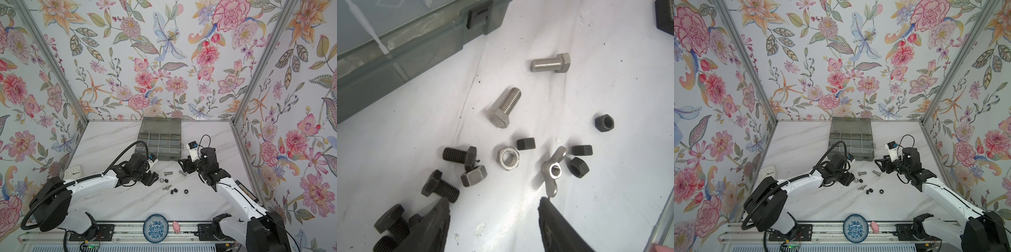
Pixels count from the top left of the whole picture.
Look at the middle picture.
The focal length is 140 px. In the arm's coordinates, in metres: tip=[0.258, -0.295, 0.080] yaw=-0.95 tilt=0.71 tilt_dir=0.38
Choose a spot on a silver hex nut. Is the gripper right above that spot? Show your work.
Silver hex nut: at (508, 158)
Going straight down, the gripper lands at: (480, 187)
Gap right in the image ≈ 0.034 m
Gap up in the image ≈ 0.030 m
Image right, in the arm's axes = (cos(yaw), sin(yaw)) = (cos(-0.95), sin(-0.95)) = (0.582, -0.813)
Image up, in the arm's axes = (-sin(yaw), cos(yaw)) = (0.813, 0.582)
Move = gap right × image right + gap up × image up = 0.034 × (0.582, -0.813) + 0.030 × (0.813, 0.582) = (0.044, -0.010) m
Target = tip + move = (0.258, -0.295) + (0.044, -0.010) = (0.302, -0.305) m
Length of the move = √(0.044² + (-0.010)²) = 0.045 m
Lined up (within 0.02 m)? 0.045 ≥ 0.02, so no
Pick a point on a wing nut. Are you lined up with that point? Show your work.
Wing nut: at (552, 171)
Going straight down, the gripper lands at: (480, 187)
Gap right in the image ≈ 0.083 m
Gap up in the image ≈ 0.015 m
Image right, in the arm's axes = (cos(yaw), sin(yaw)) = (cos(-0.95), sin(-0.95)) = (0.582, -0.813)
Image up, in the arm's axes = (-sin(yaw), cos(yaw)) = (0.813, 0.582)
Move = gap right × image right + gap up × image up = 0.083 × (0.582, -0.813) + 0.015 × (0.813, 0.582) = (0.061, -0.059) m
Target = tip + move = (0.258, -0.295) + (0.061, -0.059) = (0.319, -0.354) m
Length of the move = √(0.061² + (-0.059)²) = 0.085 m
Lined up (within 0.02 m)? 0.085 ≥ 0.02, so no
